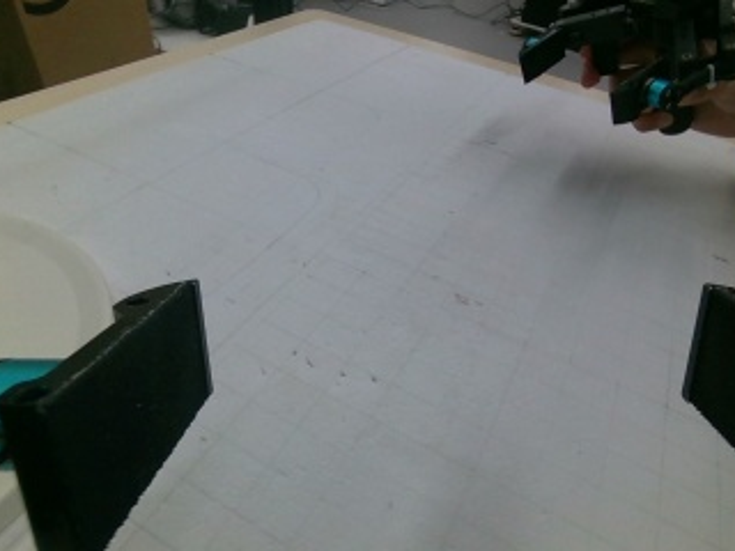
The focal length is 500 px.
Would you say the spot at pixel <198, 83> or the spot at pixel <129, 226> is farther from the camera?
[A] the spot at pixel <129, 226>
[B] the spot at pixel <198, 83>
[B] the spot at pixel <198, 83>
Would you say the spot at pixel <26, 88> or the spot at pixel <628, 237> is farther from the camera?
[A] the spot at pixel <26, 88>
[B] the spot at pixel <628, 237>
[A] the spot at pixel <26, 88>
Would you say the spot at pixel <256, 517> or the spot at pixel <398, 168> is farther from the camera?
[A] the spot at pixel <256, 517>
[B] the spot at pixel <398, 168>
[B] the spot at pixel <398, 168>
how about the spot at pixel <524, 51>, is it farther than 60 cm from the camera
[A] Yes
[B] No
[B] No
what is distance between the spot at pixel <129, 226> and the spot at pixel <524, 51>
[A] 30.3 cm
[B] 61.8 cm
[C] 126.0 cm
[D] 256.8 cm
[A] 30.3 cm
